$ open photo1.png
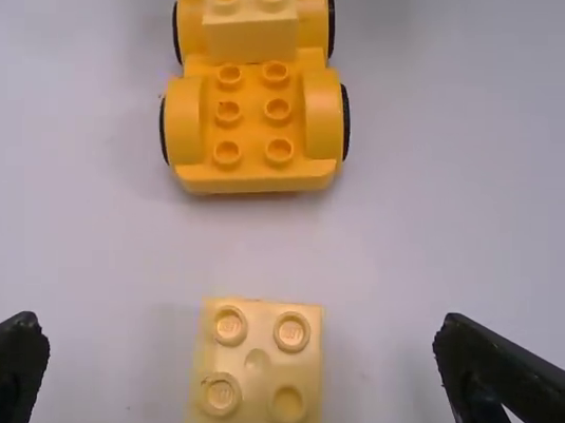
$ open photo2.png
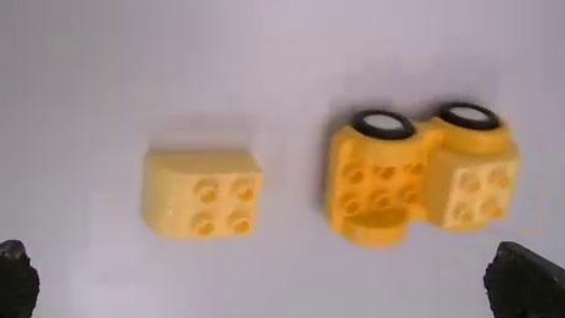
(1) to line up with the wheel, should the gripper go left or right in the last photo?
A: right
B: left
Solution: A
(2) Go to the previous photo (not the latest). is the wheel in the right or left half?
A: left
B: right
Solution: A
